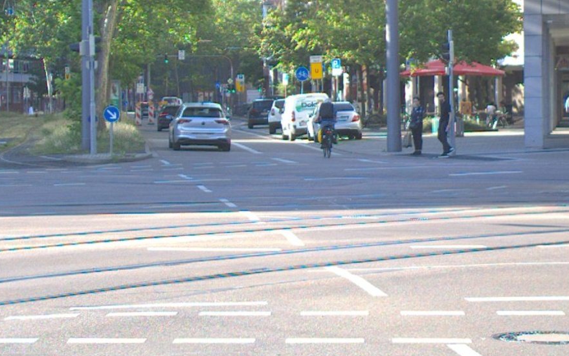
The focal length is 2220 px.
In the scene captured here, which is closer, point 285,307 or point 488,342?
point 488,342

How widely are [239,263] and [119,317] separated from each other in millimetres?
5289

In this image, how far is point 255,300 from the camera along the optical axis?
17256 mm

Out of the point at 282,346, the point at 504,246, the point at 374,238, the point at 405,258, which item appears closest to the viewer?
the point at 282,346

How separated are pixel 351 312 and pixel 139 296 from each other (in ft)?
7.59

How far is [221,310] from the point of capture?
1638cm

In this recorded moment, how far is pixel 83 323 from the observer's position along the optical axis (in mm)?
15644

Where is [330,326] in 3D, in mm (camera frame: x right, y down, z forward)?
(318, 1019, 15400)

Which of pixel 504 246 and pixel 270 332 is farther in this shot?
pixel 504 246

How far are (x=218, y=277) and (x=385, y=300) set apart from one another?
3.14 m

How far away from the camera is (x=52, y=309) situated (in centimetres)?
1684

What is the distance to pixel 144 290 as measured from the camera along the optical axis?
1864 cm

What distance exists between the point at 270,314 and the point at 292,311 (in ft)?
0.70

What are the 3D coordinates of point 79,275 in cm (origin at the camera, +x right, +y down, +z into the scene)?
(-187, 88, 2024)

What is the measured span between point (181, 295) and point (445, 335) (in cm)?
374

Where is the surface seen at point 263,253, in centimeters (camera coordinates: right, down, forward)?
(-22, 76, 2268)

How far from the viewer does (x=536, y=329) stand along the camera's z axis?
1507 cm

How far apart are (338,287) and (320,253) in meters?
4.21

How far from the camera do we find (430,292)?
1783cm

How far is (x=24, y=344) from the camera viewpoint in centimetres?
1416

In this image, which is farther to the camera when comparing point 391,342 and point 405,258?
point 405,258

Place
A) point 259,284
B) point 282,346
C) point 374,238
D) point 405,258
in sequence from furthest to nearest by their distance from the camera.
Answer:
point 374,238 → point 405,258 → point 259,284 → point 282,346

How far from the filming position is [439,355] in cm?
1361
